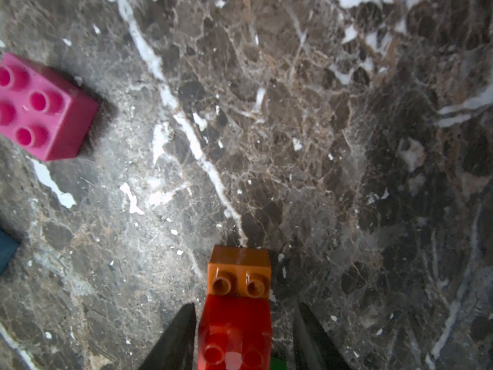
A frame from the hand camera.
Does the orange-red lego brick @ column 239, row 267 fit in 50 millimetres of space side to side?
yes
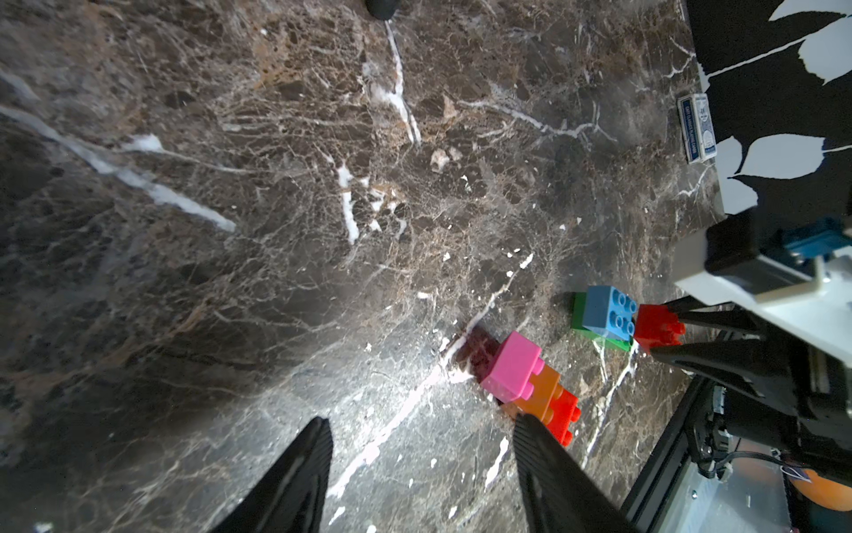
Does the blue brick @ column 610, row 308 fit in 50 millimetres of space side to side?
yes
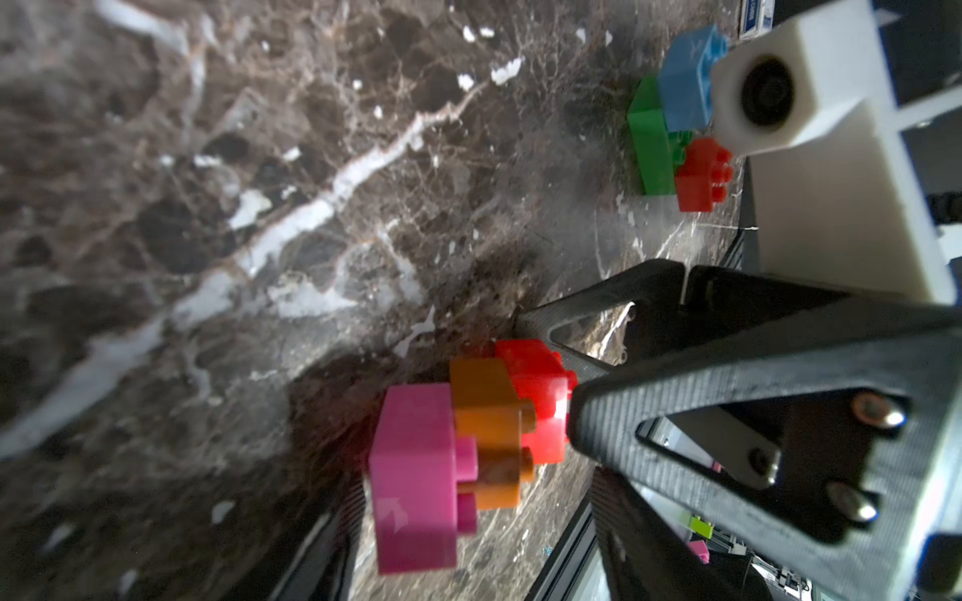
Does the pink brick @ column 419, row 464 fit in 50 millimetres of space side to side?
yes
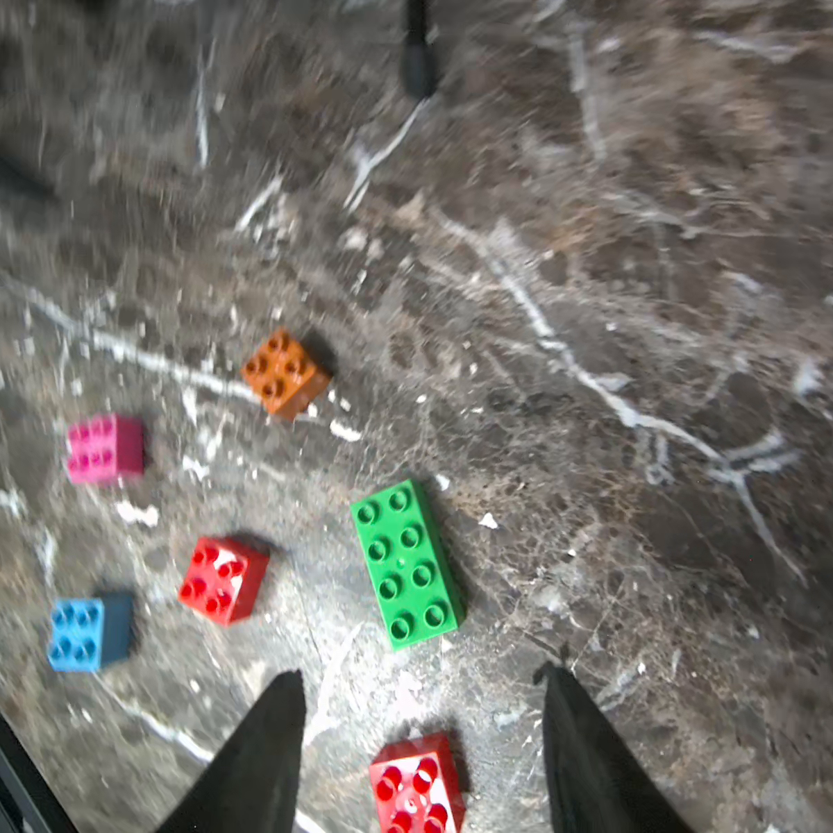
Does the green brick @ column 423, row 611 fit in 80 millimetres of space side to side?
yes
